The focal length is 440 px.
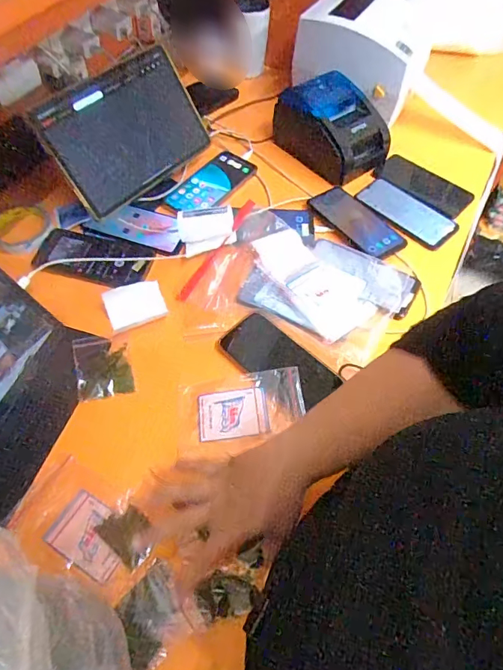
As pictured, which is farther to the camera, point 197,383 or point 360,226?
point 360,226

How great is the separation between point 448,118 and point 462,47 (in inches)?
17.04

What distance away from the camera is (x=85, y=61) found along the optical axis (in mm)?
832

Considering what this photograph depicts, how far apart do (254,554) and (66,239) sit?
0.535m

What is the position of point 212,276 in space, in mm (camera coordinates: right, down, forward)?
(-56, -85, 646)

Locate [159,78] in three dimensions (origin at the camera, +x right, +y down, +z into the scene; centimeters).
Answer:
(-14.2, -39.7, 69.0)

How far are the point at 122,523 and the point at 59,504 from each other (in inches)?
3.03

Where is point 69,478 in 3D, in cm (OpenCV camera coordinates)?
(-20.8, 16.5, 51.1)

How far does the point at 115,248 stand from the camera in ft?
2.306

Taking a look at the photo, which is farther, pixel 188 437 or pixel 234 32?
pixel 234 32

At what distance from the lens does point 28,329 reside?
0.569 metres

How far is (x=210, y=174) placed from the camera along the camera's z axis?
77.4 cm

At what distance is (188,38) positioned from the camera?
984 mm

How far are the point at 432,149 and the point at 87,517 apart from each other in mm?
860

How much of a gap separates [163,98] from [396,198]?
1.357ft

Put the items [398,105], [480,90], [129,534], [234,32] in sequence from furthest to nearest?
1. [480,90]
2. [234,32]
3. [398,105]
4. [129,534]

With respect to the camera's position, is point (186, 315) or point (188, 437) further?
point (186, 315)

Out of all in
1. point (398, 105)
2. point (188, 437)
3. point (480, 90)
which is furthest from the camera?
point (480, 90)

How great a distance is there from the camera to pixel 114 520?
483 mm

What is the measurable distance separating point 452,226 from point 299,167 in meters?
0.290

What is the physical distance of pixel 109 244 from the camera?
70.3 centimetres

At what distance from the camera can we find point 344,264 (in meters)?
0.656

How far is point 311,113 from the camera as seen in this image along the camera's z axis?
755 millimetres
